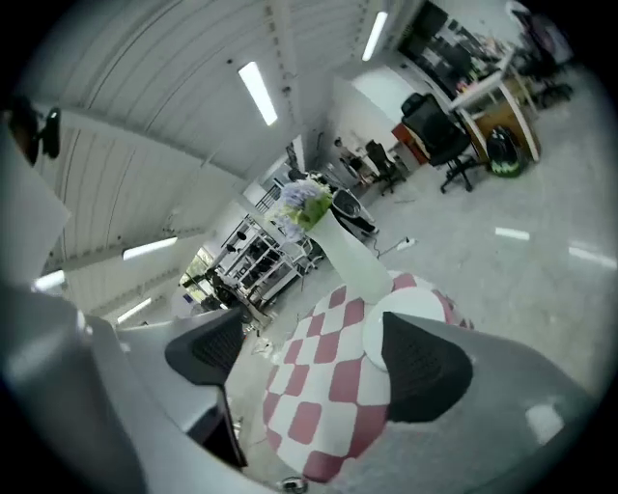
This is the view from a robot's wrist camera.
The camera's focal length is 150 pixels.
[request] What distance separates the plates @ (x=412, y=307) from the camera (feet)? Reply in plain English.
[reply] The estimated depth of the plates @ (x=412, y=307) from the camera is 0.7 ft.
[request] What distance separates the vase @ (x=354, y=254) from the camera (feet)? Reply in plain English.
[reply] The estimated depth of the vase @ (x=354, y=254) from the camera is 1.0 ft.
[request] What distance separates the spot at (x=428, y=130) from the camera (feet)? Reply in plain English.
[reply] The estimated depth of the spot at (x=428, y=130) from the camera is 3.8 ft.
